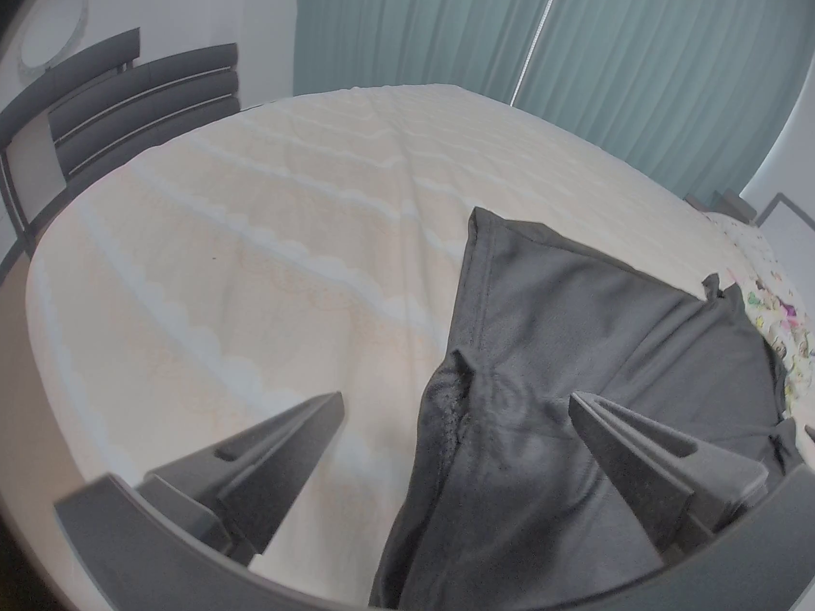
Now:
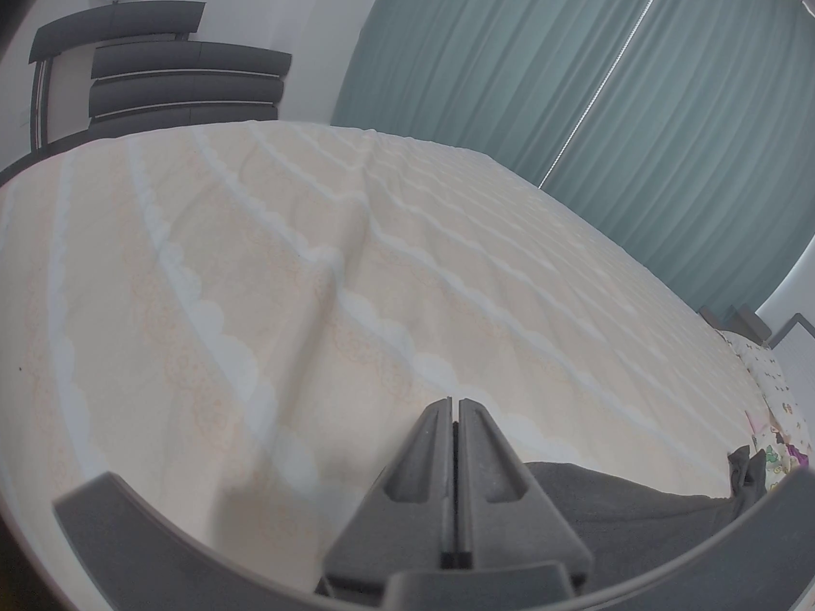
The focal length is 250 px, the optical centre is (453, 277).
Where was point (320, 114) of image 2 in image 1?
[282, 89]
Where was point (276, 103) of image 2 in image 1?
[234, 93]
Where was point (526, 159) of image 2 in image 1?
[493, 81]
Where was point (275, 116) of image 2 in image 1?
[240, 105]
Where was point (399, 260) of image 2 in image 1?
[433, 162]
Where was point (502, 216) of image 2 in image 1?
[485, 131]
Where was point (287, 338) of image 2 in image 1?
[401, 196]
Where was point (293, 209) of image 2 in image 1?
[354, 148]
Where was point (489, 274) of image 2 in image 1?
[488, 164]
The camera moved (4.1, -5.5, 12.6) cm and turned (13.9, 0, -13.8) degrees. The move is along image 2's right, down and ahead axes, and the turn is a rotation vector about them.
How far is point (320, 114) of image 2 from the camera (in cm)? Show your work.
In image 1: (282, 89)
Lens distortion: too large to triangulate
Depth ≈ 155.7 cm
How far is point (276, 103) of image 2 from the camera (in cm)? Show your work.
In image 1: (234, 93)
Lens distortion: too large to triangulate
Depth ≈ 121.2 cm
